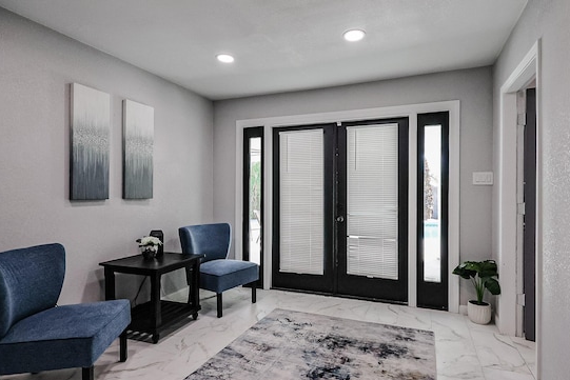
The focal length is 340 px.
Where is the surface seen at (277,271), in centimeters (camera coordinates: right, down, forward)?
(-9, 105, 436)

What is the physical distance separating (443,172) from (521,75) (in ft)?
4.26

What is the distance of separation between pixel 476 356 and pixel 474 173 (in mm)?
1720

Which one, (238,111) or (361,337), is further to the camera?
(238,111)

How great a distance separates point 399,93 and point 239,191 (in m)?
2.31

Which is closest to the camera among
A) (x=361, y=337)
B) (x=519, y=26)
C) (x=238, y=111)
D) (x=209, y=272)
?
(x=519, y=26)

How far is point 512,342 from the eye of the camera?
2.69 metres

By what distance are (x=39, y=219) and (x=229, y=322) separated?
5.86 feet

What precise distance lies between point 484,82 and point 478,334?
2405 millimetres

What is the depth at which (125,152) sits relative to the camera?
329 centimetres

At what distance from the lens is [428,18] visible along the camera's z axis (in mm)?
2381

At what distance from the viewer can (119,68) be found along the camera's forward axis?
3273 millimetres

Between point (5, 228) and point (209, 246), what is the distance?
6.11ft

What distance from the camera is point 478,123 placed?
10.8ft

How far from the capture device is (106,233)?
10.3ft

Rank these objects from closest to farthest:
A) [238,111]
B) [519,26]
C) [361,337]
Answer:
[519,26] → [361,337] → [238,111]

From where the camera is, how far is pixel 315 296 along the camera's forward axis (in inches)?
159

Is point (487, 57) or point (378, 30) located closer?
point (378, 30)

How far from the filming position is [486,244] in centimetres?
329

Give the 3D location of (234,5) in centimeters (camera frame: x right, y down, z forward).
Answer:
(-34, -125, 229)

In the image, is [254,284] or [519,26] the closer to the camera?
[519,26]

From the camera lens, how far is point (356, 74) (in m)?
3.54

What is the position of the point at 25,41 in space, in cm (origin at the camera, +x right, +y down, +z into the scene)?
(-187, -108, 252)
